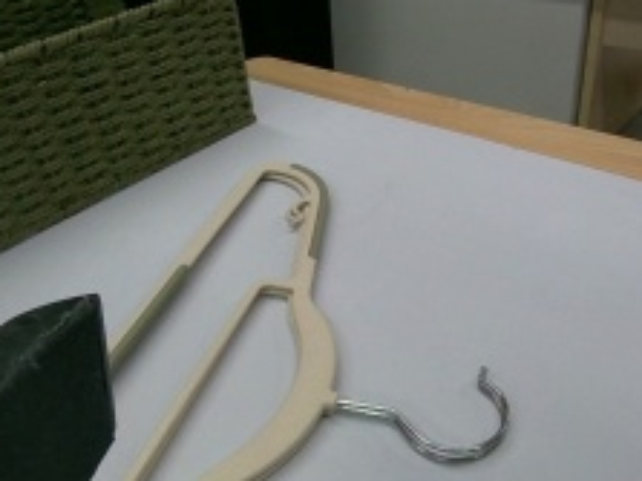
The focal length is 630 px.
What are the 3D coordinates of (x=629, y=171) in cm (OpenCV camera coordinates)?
(23.1, -5.2, 46.1)

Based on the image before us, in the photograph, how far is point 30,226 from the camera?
44.5 cm

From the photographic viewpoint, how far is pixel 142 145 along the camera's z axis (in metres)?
0.492

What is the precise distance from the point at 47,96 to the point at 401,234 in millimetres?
254

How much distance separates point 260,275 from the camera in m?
0.384

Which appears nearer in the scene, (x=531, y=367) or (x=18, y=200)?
(x=531, y=367)

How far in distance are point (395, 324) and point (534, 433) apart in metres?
0.095

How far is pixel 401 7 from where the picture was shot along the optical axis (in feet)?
5.515

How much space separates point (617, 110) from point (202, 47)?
1.453m

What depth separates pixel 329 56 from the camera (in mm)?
1759

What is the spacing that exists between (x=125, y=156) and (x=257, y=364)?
23.6 centimetres

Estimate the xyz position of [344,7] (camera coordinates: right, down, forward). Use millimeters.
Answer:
(67, -656, 1802)

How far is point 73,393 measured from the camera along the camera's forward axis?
0.267ft

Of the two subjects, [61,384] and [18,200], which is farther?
[18,200]

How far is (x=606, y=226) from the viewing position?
37.9 cm

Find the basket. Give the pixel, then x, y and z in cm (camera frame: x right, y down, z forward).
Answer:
(27, 90), at (-19.1, -9.7, 42.1)

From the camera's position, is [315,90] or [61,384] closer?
[61,384]

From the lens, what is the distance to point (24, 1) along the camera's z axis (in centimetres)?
63.5
